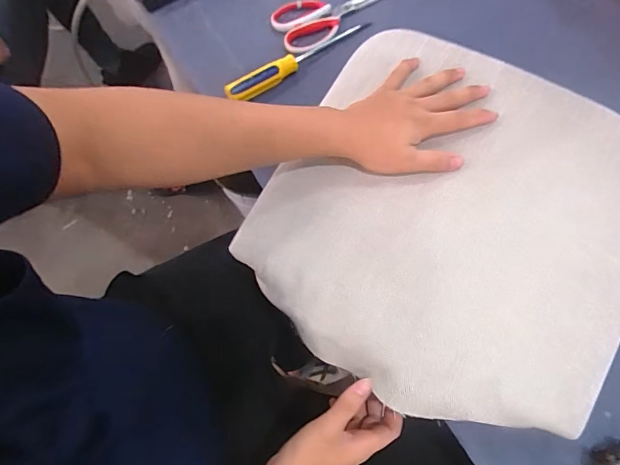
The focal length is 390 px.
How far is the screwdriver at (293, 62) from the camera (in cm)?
57.0
